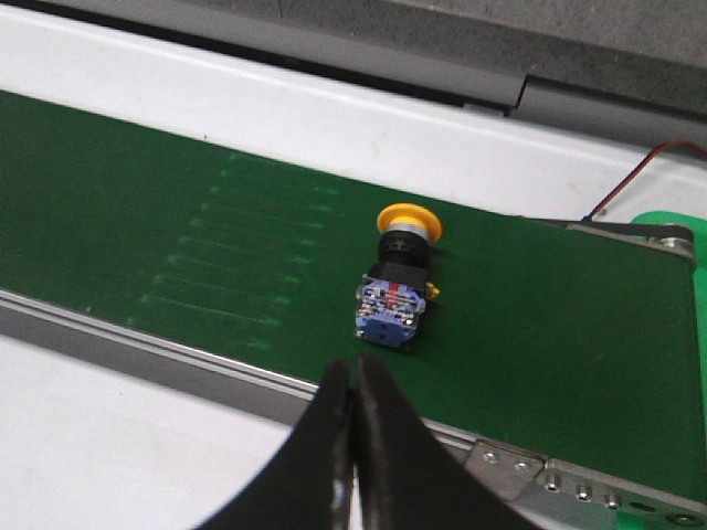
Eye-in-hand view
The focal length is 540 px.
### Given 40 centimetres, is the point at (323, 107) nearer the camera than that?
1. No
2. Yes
1. No

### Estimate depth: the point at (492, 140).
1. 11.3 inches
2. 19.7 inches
2. 19.7 inches

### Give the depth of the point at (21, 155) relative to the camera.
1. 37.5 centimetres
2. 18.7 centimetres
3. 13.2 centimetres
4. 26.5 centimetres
1. 37.5 centimetres

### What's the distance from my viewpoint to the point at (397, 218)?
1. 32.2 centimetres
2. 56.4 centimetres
1. 32.2 centimetres

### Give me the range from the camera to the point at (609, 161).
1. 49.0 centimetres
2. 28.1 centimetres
1. 49.0 centimetres

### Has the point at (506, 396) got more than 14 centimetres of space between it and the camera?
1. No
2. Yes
2. Yes

